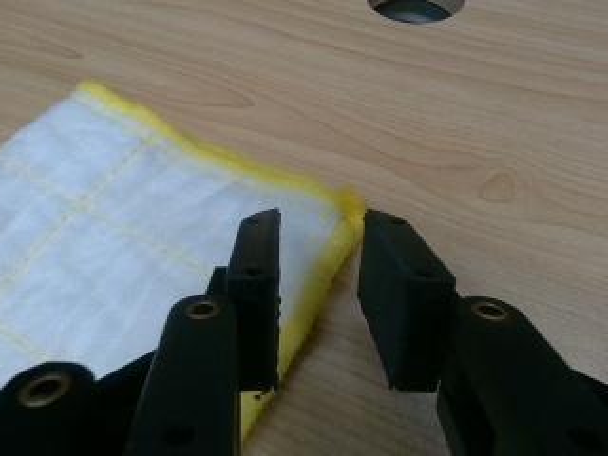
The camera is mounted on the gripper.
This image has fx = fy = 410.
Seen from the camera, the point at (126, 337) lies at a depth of 0.119 metres.
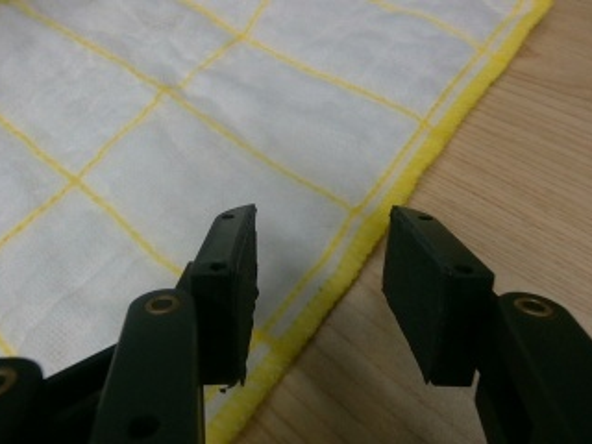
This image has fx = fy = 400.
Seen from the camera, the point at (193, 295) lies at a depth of 0.071 metres.
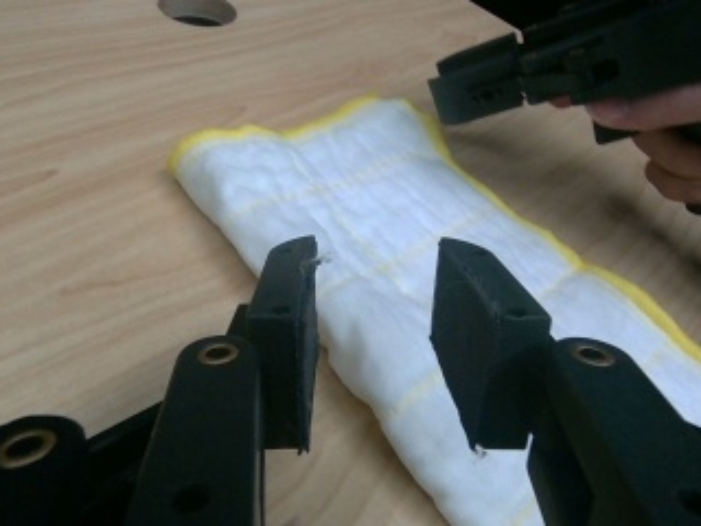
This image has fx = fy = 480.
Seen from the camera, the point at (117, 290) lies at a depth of 0.163 metres.
